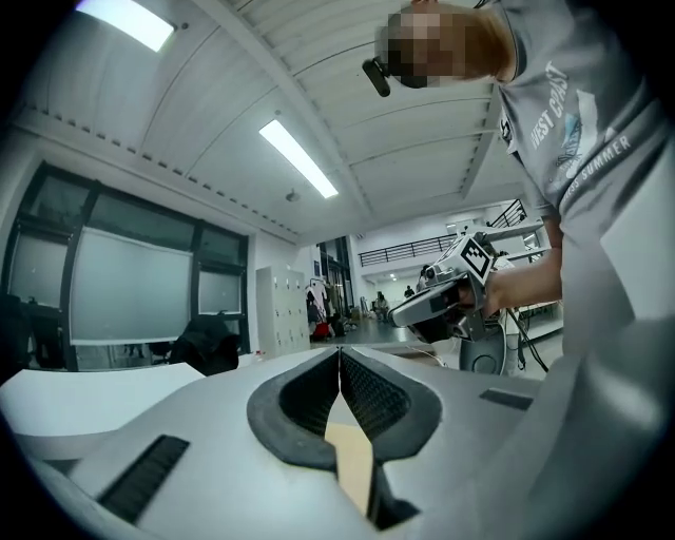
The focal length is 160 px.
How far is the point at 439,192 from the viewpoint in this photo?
2.71 metres

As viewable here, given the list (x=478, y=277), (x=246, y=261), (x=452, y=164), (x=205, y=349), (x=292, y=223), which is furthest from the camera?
(x=292, y=223)

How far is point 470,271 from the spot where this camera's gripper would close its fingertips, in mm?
209

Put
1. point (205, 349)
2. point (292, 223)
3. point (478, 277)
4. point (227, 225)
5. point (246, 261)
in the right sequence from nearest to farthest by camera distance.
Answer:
point (478, 277)
point (205, 349)
point (227, 225)
point (246, 261)
point (292, 223)

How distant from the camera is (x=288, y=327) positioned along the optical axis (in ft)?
8.73

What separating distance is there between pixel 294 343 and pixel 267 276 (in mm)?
1308

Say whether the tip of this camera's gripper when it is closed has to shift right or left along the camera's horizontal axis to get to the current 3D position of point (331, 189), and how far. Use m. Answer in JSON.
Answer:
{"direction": "left", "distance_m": 0.110}

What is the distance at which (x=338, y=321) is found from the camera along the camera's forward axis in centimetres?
427.0

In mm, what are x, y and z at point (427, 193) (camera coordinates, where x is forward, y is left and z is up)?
(2751, -1741, 1515)

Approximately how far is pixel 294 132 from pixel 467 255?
2044 millimetres

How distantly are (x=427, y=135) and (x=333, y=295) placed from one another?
413.4 cm

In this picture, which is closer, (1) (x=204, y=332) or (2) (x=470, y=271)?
(2) (x=470, y=271)

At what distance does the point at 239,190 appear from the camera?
214.6cm

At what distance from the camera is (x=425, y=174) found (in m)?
2.23

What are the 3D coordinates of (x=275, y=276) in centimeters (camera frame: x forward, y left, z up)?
(259.8, 107.8, -11.6)

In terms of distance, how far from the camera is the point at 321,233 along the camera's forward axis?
12.559 feet

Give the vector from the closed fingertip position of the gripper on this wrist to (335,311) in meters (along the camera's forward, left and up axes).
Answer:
(4.445, 0.111, -1.161)

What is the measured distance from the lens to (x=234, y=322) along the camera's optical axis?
253.3 cm

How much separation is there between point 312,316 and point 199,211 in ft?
10.58

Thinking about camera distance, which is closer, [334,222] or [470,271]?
[470,271]

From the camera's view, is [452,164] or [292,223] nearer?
[452,164]

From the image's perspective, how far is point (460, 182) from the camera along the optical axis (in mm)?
2378

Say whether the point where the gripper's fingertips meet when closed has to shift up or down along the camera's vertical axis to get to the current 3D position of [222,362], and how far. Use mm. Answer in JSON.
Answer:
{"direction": "down", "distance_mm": 617}

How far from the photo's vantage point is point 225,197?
7.224 feet

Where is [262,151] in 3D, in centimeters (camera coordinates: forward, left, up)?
(157.3, 94.3, 145.0)

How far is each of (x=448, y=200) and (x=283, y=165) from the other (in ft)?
10.29

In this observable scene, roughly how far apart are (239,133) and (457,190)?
3729 millimetres
